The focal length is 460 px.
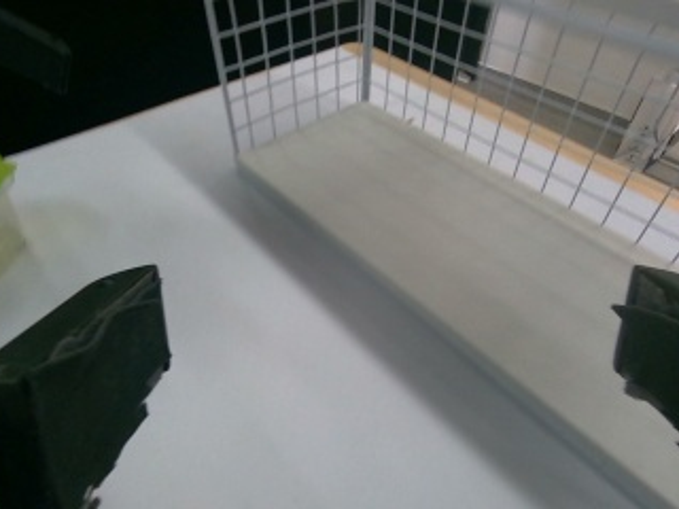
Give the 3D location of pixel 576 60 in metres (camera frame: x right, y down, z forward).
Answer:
(0.816, -0.670, 1.561)

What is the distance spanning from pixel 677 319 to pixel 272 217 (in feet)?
1.031

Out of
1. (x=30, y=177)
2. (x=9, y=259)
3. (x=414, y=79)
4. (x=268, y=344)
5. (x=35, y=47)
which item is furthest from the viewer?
(x=414, y=79)

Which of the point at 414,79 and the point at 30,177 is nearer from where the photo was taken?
the point at 30,177

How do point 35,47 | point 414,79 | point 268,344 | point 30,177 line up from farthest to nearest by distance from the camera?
point 414,79, point 30,177, point 268,344, point 35,47

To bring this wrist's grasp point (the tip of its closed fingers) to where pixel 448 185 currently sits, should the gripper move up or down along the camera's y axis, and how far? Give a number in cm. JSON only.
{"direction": "up", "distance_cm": 6.1}

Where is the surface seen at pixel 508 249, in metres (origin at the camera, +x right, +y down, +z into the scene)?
(0.117, -0.004, 0.316)

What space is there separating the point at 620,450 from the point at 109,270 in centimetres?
33.1

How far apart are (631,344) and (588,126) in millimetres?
1827

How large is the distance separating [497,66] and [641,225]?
1.676 meters

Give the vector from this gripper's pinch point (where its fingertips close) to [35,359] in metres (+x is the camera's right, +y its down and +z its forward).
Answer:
(-0.051, 0.007, -0.052)

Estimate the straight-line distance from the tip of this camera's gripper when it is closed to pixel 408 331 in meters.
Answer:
0.186

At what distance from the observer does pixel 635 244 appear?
0.317 meters

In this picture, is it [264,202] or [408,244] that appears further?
[264,202]

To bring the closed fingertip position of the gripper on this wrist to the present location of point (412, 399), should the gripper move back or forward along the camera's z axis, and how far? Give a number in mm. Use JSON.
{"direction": "forward", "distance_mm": 147}

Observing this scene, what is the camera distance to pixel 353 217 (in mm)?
342

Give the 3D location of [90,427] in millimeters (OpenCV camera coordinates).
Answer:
(-35, 24, 66)

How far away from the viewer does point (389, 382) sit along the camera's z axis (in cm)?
26.7

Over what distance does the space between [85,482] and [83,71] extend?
46.94 inches

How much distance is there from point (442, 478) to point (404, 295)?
0.108 metres

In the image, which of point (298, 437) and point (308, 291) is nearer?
point (298, 437)

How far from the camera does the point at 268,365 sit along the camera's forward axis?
0.276 m

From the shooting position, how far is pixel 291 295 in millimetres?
312

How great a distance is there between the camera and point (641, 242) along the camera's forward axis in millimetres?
336

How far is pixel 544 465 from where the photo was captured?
0.232 metres

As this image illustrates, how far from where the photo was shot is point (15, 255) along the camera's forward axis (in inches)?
13.48

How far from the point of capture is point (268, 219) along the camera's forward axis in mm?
364
